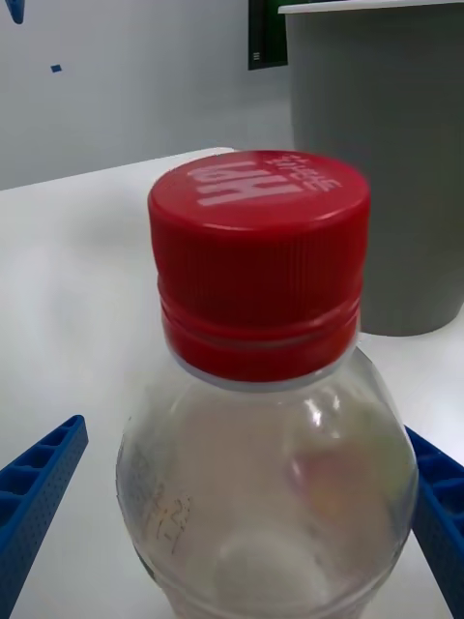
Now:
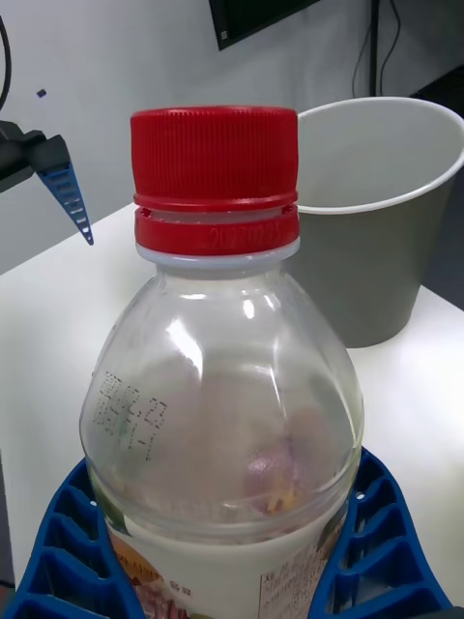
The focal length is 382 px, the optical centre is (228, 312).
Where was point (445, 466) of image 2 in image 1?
out of view
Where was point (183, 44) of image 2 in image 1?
[212, 65]
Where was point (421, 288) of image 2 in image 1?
out of view
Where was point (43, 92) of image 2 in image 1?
[58, 68]
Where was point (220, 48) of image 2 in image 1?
[250, 68]
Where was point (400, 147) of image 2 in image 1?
out of view
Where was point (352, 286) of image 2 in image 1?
[417, 203]
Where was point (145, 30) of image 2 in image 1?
[178, 40]
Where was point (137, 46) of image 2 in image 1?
[167, 53]
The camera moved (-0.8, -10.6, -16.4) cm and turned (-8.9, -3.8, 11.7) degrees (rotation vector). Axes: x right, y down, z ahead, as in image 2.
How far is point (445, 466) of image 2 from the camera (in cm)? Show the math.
Same point in image 1: out of view, so can't triangulate
Depth by eye ≈ 36.9 cm
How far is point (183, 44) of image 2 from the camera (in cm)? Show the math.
Same point in image 1: (212, 65)
Lens distortion: small
Corrected for the turn = (212, 65) rotated by (8.9, 3.8, -11.7) degrees = (175, -20)
Parallax in y = -20 − 44 = -64 px
Pixels from centre = -20 − 312 = -332 px
Depth = (focal length × move down − pixels from centre × move ahead) ÷ parallax = (382 × (-10.6) − (-332) × (-16.4)) ÷ (-64) = (-4049.2 − 5444.8) ÷ (-64) = -9494 ÷ (-64) = 148.3 cm
